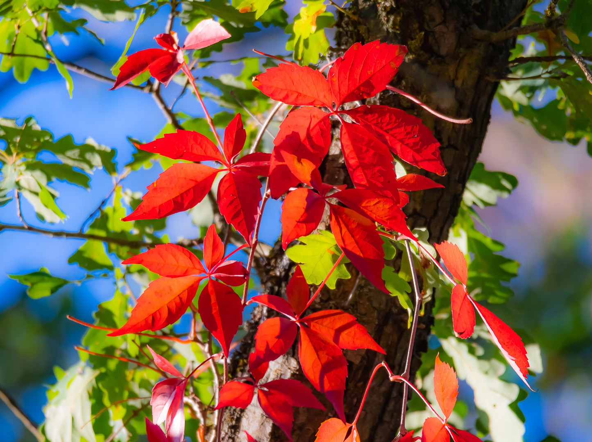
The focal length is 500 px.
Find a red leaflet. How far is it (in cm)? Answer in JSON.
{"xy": [401, 135], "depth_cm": 35.2}
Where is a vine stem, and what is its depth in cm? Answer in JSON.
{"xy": [412, 335], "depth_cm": 36.8}
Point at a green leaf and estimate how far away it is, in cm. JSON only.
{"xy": [319, 258], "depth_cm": 43.6}
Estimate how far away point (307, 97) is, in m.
0.36
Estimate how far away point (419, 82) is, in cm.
50.5
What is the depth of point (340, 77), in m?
0.35
